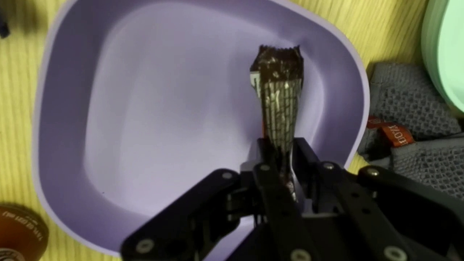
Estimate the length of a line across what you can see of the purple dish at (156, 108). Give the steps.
True size ≈ 18.8 cm
Opposite edges: (32, 128), (363, 128)
Size in pixels = 363 - 32 = 331 px
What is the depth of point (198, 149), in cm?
18.8
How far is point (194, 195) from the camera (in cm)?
10.5
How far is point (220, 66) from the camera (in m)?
0.168
